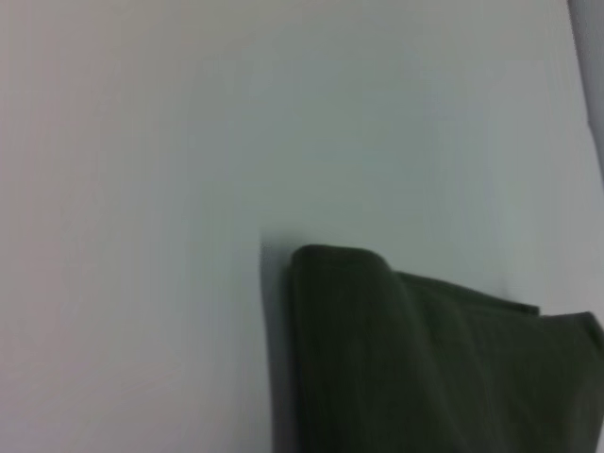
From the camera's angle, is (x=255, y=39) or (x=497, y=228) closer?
(x=255, y=39)

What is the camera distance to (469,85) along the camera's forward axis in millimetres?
413

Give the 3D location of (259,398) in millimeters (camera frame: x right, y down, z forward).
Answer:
(-11, 53, 180)

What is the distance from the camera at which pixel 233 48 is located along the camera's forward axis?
0.685ft

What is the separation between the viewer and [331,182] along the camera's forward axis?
0.243 m

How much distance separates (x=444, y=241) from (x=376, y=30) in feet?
0.396

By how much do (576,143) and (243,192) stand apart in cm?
62.6

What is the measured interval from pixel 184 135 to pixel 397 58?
18.4 cm

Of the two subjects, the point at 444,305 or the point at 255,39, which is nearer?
the point at 255,39

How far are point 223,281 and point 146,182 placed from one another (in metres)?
0.039

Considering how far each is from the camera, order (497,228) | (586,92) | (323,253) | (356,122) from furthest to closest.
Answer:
(586,92)
(497,228)
(356,122)
(323,253)

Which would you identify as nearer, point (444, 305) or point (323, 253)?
point (323, 253)

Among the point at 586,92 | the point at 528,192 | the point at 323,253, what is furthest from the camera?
the point at 586,92

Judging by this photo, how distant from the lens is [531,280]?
0.437 m

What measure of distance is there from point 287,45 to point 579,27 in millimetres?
737

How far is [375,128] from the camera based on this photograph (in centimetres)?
28.5

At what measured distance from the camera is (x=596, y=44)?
800mm

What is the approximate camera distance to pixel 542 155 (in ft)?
1.801

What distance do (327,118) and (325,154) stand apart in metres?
0.018

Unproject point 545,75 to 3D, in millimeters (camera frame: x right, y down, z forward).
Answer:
(271, -169, 632)

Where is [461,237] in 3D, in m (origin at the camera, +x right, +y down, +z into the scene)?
(0.098, 0.004, 0.344)

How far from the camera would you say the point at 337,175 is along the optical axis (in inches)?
9.74

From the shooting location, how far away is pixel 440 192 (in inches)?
13.11
